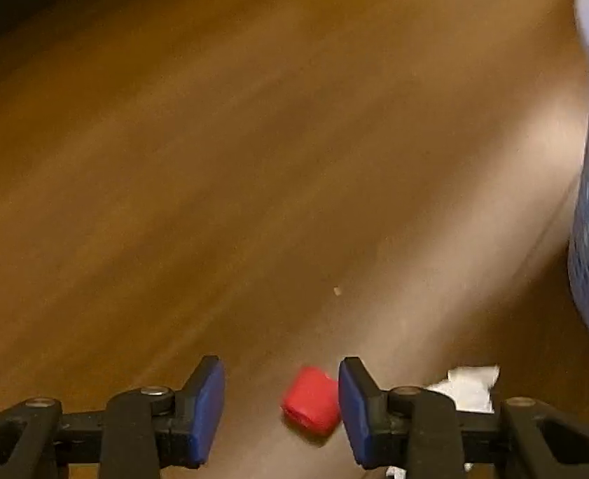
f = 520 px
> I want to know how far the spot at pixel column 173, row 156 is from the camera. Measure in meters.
about 0.42 meters
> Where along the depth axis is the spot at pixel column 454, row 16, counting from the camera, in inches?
about 22 inches
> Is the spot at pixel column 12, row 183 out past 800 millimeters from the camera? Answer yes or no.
no
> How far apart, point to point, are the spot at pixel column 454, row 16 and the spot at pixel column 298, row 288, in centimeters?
about 40 centimeters
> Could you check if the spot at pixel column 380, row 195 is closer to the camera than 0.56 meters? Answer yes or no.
yes
